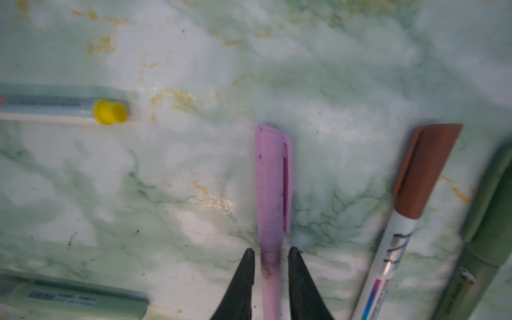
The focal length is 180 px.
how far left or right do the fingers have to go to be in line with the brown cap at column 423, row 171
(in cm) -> 6.8 centimeters to the right
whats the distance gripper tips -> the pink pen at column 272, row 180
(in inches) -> 1.7 inches
